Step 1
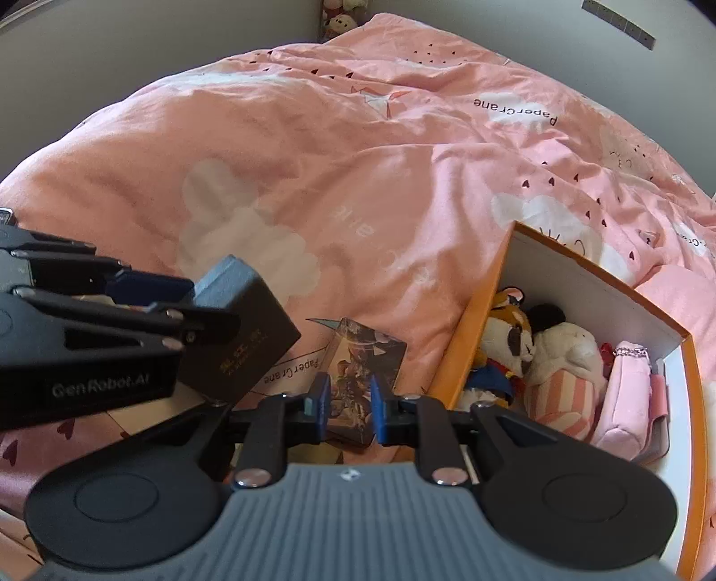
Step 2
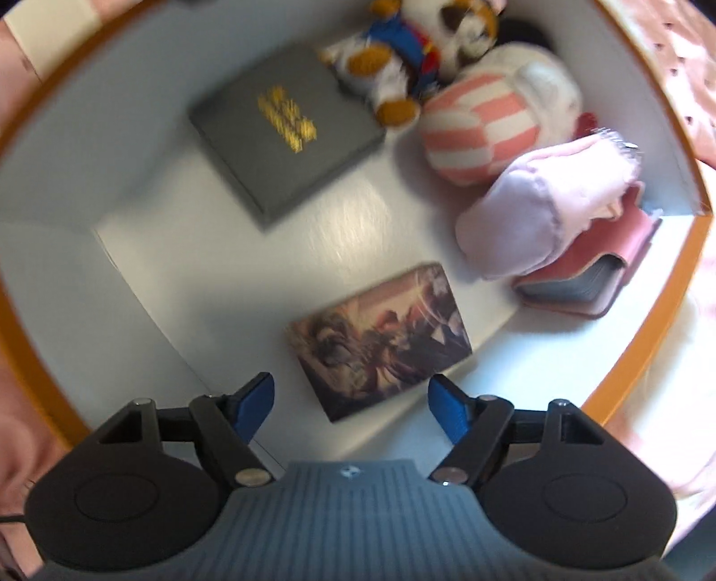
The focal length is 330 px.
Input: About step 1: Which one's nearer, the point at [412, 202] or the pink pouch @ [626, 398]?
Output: the pink pouch @ [626, 398]
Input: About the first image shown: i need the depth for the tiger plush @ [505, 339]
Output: around 22.8 cm
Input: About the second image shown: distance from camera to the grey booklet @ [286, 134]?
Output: around 15.5 cm
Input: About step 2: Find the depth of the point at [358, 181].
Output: around 18.0 cm
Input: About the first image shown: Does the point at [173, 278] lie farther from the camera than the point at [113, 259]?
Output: yes
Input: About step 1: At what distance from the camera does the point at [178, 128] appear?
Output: around 23.6 cm
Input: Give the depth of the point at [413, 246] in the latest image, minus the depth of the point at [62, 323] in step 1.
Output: 12.1 cm
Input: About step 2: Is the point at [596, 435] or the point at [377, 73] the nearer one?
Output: the point at [596, 435]
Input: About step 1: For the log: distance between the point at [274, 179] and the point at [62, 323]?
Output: around 27.1 cm
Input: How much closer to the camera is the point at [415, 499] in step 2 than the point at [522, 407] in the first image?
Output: 18.8 cm
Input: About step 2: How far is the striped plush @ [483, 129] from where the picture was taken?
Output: around 13.4 cm
